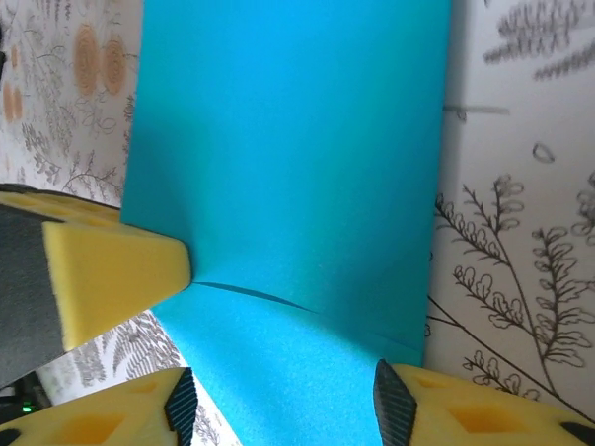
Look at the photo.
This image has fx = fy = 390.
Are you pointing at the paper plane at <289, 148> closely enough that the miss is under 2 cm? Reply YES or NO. NO
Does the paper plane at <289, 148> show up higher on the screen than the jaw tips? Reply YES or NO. YES
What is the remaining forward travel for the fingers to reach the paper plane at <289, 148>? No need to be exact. about 4 cm
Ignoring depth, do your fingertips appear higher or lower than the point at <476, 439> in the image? higher
